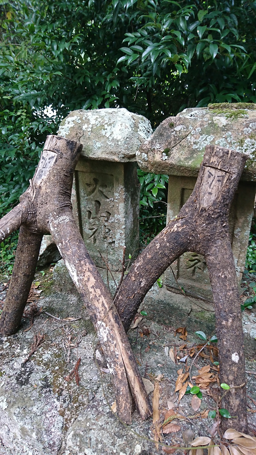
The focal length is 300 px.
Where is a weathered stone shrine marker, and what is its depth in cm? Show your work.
Position in the image: (107, 182)
Edges: (104, 110), (113, 291)
Apparent size = √((113 - 104)² + (291 - 110)²) = 181 px
Real size ≈ 53.8 cm
Distance from the camera = focal length × real size / apparent size = 300 × 53.8 / 181 = 89.2 cm
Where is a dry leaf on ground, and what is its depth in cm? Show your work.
Position in the image: (156, 412)
Edges: (156, 380), (157, 449)
Apparent size = √((157 - 156)² + (449 - 380)²) = 69 px
Real size ≈ 13.9 cm
Distance from the camera = focal length × real size / apparent size = 300 × 13.9 / 69 = 60.4 cm
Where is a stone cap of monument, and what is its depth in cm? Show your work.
Position in the image: (107, 133)
Edges: (59, 128), (148, 137)
Apparent size = √((148 - 59)² + (137 - 128)²) = 89 px
Real size ≈ 23.3 cm
Distance from the camera = focal length × real size / apparent size = 300 × 23.3 / 89 = 78.5 cm
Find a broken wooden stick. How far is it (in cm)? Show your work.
Position in the image: (220, 263)
Edges: (206, 147), (224, 429)
Apparent size = √((224 - 206)² + (429 - 147)²) = 283 px
Real size ≈ 56.3 cm
Distance from the camera = focal length × real size / apparent size = 300 × 56.3 / 283 = 59.7 cm
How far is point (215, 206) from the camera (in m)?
0.592
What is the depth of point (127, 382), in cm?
58.4
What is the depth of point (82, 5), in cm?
104.3
